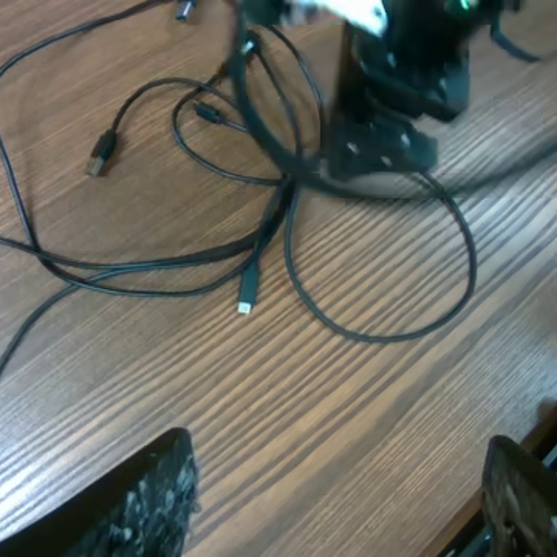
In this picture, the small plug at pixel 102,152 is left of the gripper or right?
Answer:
left
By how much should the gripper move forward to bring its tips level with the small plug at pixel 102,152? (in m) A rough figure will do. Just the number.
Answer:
0.27
